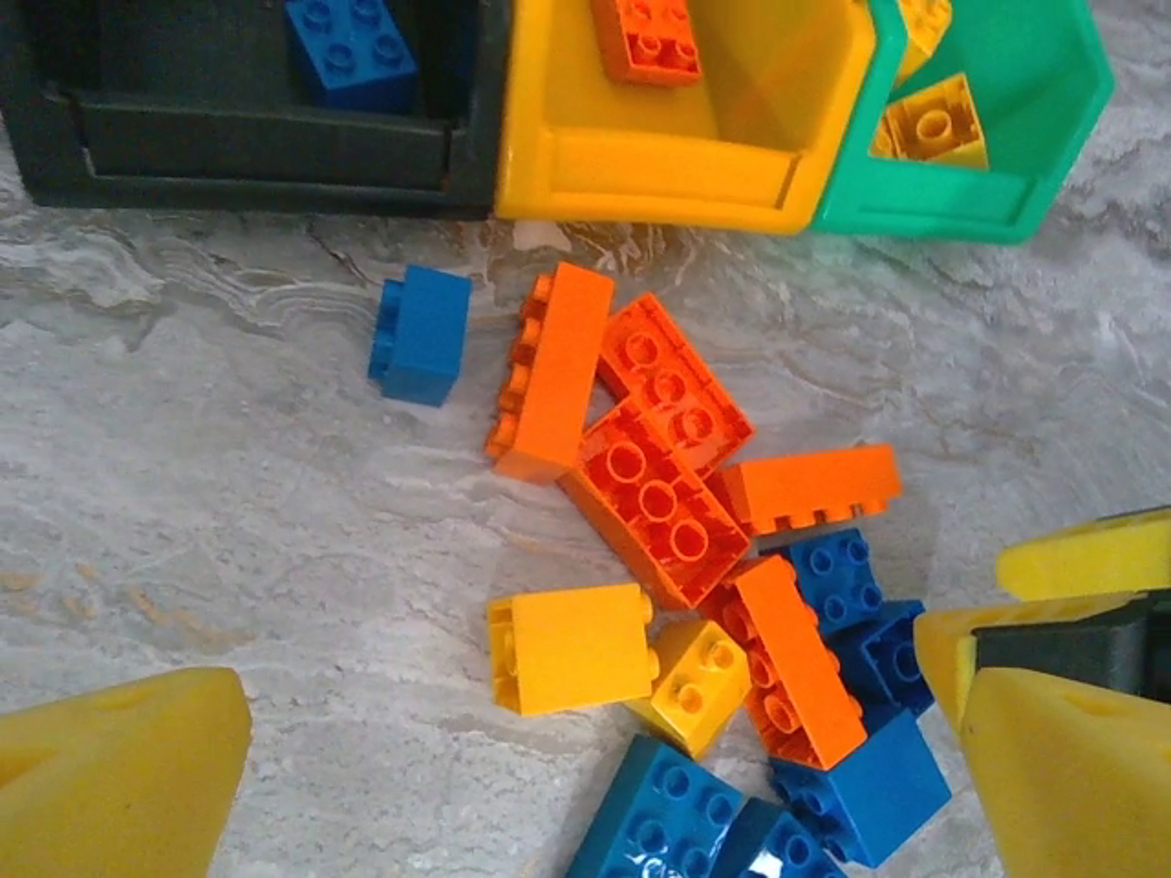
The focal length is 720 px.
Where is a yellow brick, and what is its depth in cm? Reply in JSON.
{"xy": [571, 650], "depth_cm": 19.6}
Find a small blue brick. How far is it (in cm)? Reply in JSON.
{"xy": [665, 814], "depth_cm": 20.6}
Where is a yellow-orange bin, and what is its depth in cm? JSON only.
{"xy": [734, 150], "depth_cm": 24.2}
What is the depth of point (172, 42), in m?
0.226
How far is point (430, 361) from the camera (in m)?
0.202
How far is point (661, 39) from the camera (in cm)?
27.5
